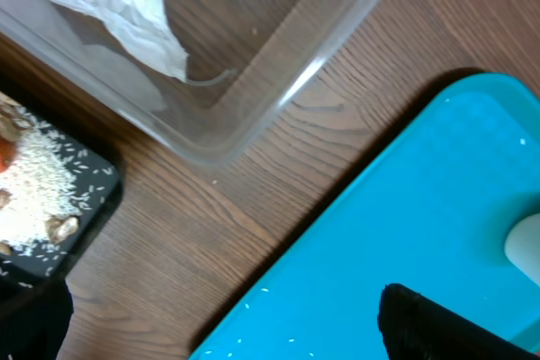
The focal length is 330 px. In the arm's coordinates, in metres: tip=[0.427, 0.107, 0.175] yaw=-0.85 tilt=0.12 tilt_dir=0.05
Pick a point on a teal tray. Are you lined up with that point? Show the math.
Teal tray: pixel (412, 228)
Spot straight below the gripper: (209, 143)
Error right in the picture ≈ 0.187 m
Error up in the picture ≈ -0.080 m
Picture right, in the arm's axes = (cos(yaw), sin(yaw)) = (cos(-0.85), sin(-0.85)) = (0.660, -0.751)
Picture up, in the arm's axes = (-sin(yaw), cos(yaw)) = (0.751, 0.660)
Move = error right * picture right + error up * picture up = 0.187 * (0.660, -0.751) + (-0.080) * (0.751, 0.660) = (0.063, -0.193) m
New position = tip + move = (0.427, 0.107) + (0.063, -0.193) = (0.490, -0.086) m
Length of the move = sqrt(0.063^2 + (-0.193)^2) = 0.203 m
Lined up (within 0.02 m)? 0.203 >= 0.02, so no
